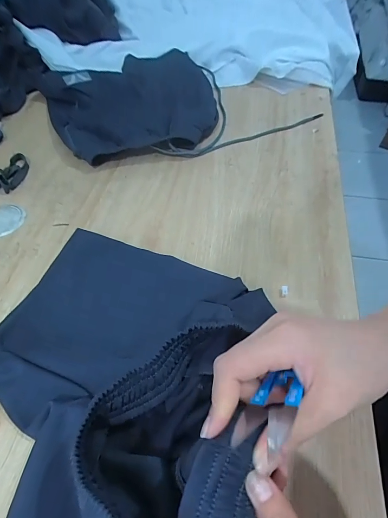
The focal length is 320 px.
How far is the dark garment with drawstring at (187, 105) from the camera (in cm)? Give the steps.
Opposite edges: (64, 144), (321, 114)
Real span ~ 50.8 cm
Span in pixels = sqrt((321 - 64)**2 + (144 - 114)**2) = 259 px
Depth = focal length * real span / span in pixels = 320 * 50.8 / 259 = 62.8 cm
